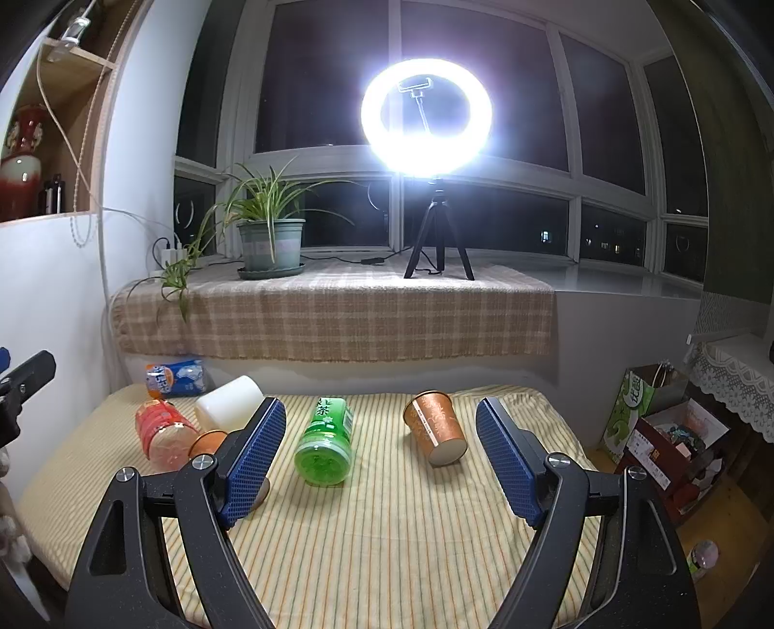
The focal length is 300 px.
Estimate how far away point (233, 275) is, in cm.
60.4
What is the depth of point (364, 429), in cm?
41.3
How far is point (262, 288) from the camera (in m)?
0.468
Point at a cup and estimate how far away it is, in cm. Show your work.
Position in the image: (431, 418)
Edge pixels: (414, 436), (457, 420)
Span in pixels = √((457 - 414)² + (436 - 420)²) = 46 px
Actual span ≈ 5.6 cm
Depth = focal length · actual span / span in pixels = 300 · 5.6 / 46 = 36.5 cm
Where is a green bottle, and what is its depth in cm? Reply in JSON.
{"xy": [323, 451], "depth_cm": 28.9}
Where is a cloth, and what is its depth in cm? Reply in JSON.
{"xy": [332, 313], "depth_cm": 47.7}
